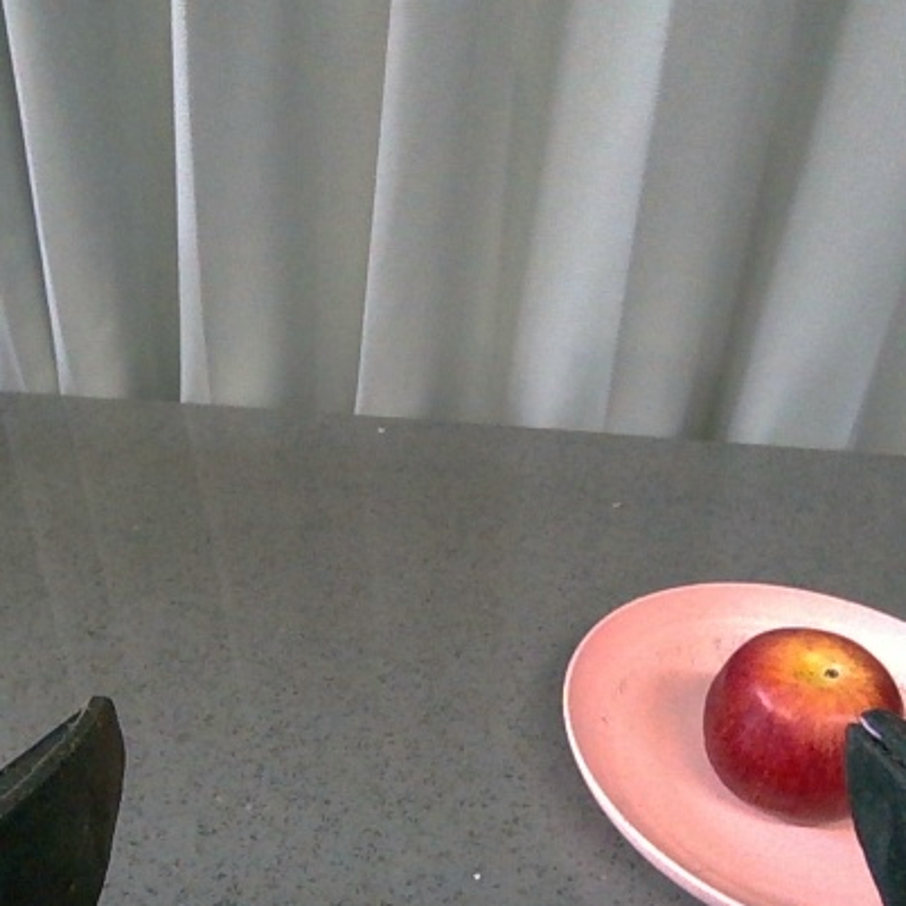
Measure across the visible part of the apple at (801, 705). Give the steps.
True size: about 8.0 cm
Edges: (748, 800), (842, 635)
Apparent size = sqrt((842 - 748)^2 + (800 - 635)^2) = 190 px
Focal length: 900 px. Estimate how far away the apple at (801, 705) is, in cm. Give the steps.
Depth = focal length * true size / apparent size = 900 * 8.0 / 190 = 37.9 cm
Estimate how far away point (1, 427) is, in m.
0.75
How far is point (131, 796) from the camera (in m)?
0.40
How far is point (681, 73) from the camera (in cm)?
57.4
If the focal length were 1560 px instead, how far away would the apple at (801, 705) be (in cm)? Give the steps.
Depth = focal length * true size / apparent size = 1560 * 8.0 / 190 = 65.7 cm
